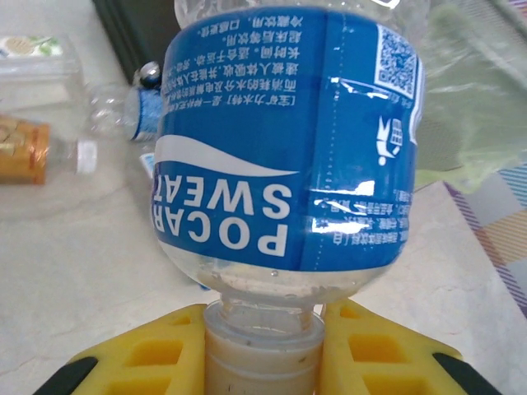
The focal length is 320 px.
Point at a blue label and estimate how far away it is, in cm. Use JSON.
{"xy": [286, 147], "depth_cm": 5.7}
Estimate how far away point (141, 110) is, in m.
0.337
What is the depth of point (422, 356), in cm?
6.1
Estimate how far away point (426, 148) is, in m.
0.245
